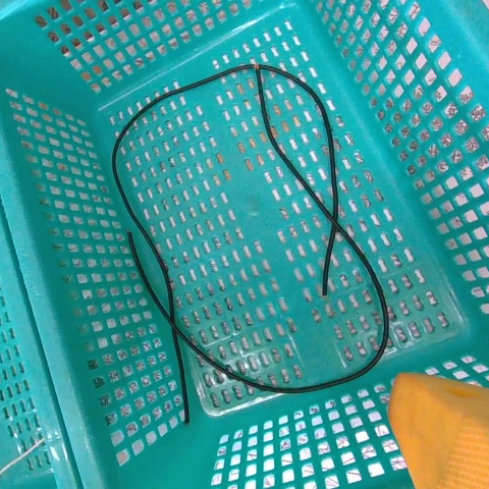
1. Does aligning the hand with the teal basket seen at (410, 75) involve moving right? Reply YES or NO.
YES
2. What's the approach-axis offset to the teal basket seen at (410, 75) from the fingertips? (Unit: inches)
approx. 6.8 in
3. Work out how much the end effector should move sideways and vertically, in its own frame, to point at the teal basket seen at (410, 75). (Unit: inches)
right: 5.0 in and up: 2.5 in
